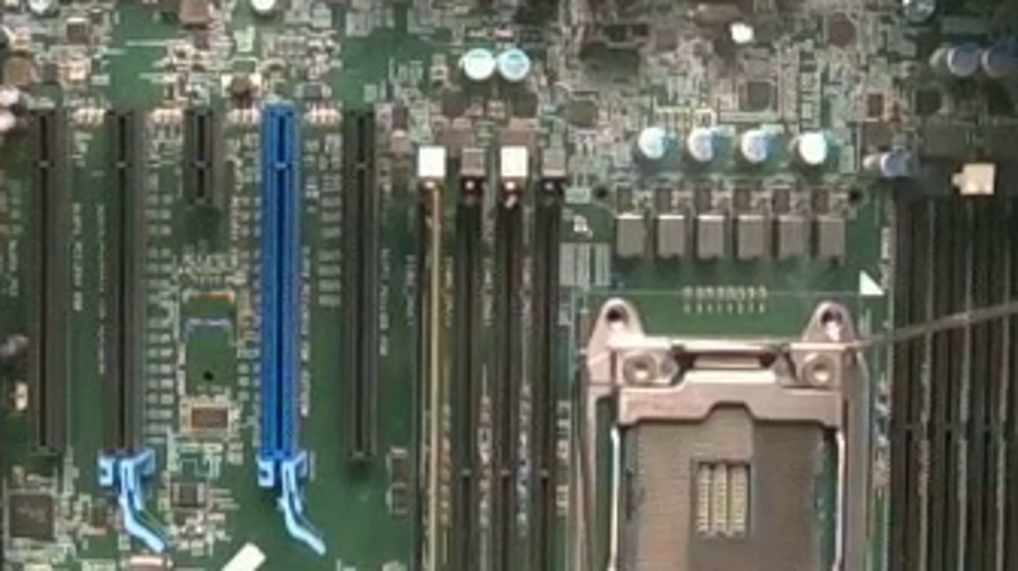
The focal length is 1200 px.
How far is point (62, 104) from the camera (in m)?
0.32
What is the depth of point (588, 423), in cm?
31.3
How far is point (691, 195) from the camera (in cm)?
31.5
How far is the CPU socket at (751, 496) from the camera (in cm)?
31.6
